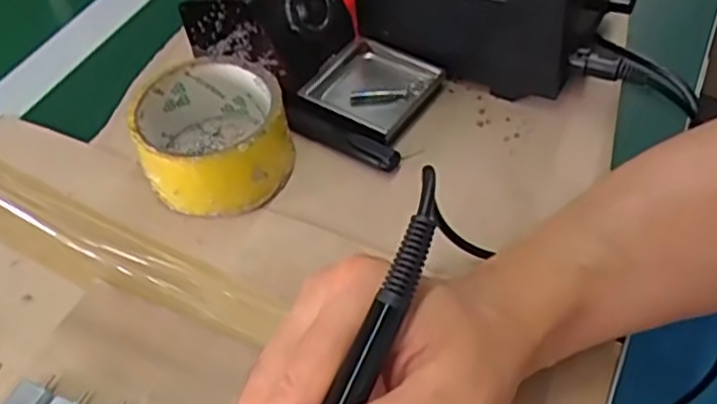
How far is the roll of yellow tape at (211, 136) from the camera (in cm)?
41.0
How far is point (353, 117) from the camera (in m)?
0.435
